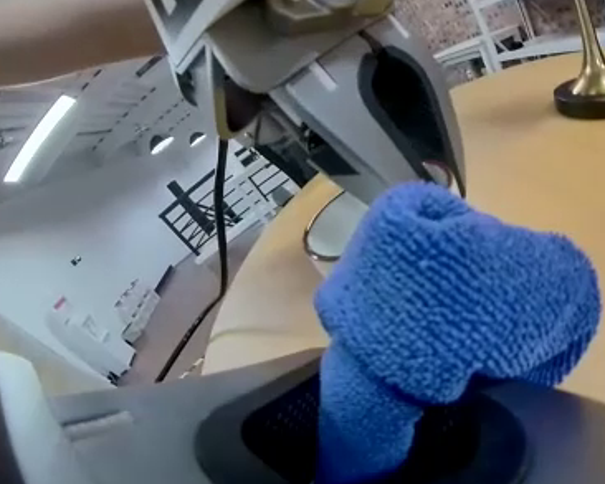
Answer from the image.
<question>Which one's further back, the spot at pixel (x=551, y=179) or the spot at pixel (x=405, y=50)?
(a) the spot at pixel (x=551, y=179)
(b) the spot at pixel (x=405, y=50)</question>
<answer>(a) the spot at pixel (x=551, y=179)</answer>
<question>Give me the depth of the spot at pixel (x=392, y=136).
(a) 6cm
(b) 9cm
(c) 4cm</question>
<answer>(b) 9cm</answer>
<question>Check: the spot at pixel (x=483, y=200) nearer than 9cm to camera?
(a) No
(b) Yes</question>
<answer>(a) No</answer>
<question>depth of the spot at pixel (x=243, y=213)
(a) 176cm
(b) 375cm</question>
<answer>(b) 375cm</answer>
